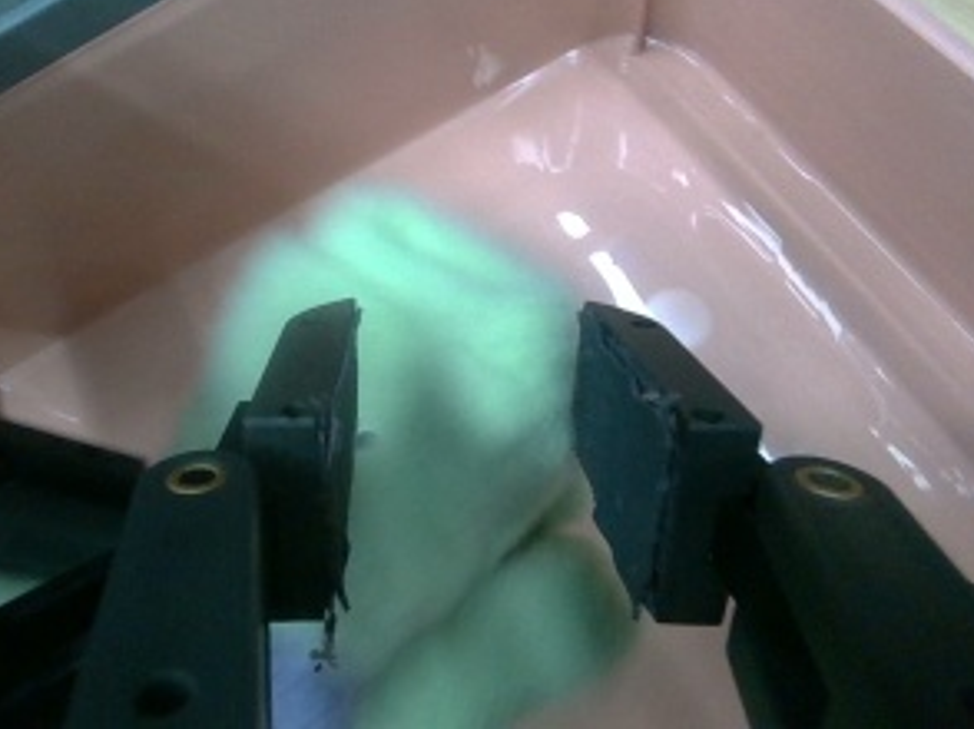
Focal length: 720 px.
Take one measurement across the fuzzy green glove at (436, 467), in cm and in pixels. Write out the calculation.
Actual size ≈ 13.5 cm
Edges: (292, 236), (575, 688)
Size in pixels = √((575 - 292)² + (688 - 236)²) = 533 px
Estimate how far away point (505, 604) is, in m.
0.15
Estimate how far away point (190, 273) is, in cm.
21.0
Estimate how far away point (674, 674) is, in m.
0.15
